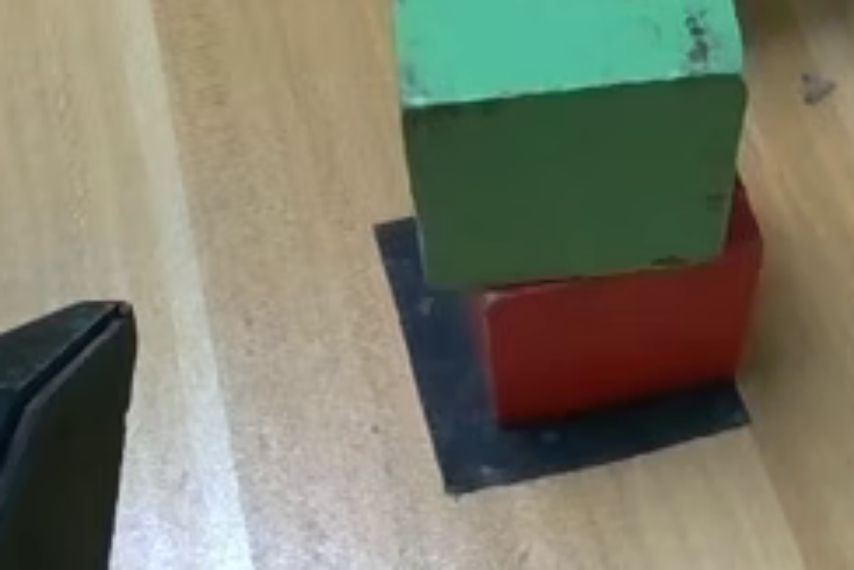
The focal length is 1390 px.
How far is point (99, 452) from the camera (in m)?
0.114
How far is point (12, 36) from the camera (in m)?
0.275
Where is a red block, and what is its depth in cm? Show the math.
Position in the image: (565, 347)
Endpoints: (491, 383), (758, 269)
Apparent size = √((758 - 491)² + (383 - 269)²) = 290 px
Physical size ≈ 4.2 cm
Depth = focal length · physical size / apparent size = 1390 · 4.2 / 290 = 20.1 cm
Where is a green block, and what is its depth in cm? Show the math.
Position in the image: (565, 33)
Endpoints: (401, 77), (740, 46)
Apparent size = √((740 - 401)² + (77 - 46)²) = 340 px
Physical size ≈ 3.8 cm
Depth = focal length · physical size / apparent size = 1390 · 3.8 / 340 = 15.5 cm
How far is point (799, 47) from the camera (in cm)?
25.3
